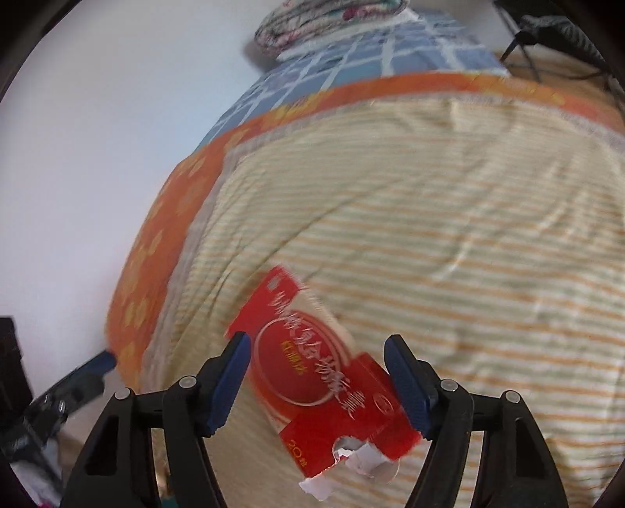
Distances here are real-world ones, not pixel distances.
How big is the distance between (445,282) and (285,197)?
0.581ft

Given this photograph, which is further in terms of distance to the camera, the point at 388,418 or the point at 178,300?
the point at 178,300

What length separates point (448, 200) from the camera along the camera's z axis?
157 millimetres

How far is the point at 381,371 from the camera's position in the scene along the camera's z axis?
11.0 cm

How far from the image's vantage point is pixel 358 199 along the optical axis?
0.197 m

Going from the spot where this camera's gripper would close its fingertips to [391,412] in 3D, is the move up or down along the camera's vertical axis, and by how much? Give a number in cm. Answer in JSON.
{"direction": "down", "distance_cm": 2.9}

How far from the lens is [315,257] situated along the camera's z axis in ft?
0.636

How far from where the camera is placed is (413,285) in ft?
0.486

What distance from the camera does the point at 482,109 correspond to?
6.45 inches

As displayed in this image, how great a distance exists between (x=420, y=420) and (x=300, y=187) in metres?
0.227

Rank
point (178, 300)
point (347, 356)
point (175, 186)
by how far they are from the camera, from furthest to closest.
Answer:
point (175, 186) → point (178, 300) → point (347, 356)

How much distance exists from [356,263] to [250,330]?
0.092m

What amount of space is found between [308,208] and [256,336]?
125 millimetres

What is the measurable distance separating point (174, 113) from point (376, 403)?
1.061m

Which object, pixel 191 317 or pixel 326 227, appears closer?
pixel 326 227

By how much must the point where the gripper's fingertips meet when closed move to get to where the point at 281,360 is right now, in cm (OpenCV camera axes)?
(-2.2, 1.9, 1.3)

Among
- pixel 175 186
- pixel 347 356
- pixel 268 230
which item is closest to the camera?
pixel 347 356

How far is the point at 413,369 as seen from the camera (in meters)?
0.081

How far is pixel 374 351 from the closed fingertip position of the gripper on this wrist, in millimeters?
43

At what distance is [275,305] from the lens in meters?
0.164

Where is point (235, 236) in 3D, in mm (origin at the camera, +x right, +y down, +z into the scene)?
(-89, -40, 260)

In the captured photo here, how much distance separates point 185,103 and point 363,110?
88.4cm

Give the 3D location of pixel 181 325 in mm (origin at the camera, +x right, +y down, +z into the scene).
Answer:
(-159, 64, 253)

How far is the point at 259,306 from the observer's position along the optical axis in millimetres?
173

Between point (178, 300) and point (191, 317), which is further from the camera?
point (178, 300)

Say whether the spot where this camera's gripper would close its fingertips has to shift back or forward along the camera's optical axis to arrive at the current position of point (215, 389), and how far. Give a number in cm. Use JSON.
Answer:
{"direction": "back", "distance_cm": 5.5}

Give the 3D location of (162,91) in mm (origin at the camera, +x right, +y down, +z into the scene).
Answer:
(-590, -701, 593)
